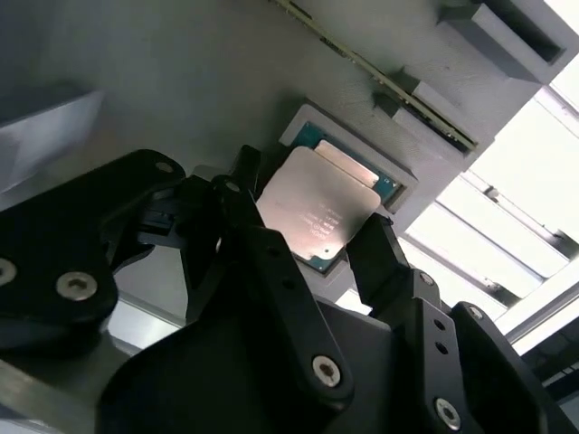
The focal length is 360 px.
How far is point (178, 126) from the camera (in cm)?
14.6
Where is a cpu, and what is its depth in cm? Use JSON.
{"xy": [317, 210], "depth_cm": 14.7}
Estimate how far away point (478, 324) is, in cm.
10.3
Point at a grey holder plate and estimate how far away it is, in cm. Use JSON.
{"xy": [226, 81], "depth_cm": 13.8}
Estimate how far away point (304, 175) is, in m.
0.140
